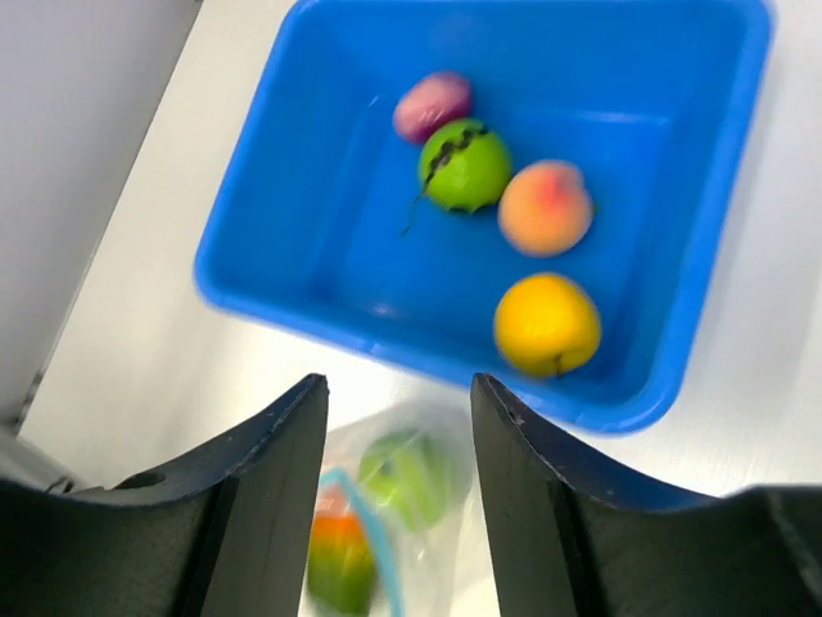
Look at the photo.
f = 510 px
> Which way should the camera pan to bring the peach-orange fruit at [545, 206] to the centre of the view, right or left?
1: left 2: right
2
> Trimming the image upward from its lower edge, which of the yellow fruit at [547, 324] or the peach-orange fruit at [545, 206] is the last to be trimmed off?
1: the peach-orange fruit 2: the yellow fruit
1
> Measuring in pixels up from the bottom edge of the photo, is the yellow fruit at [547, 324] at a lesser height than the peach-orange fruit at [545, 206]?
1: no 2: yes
2
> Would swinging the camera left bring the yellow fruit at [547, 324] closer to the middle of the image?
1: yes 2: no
2
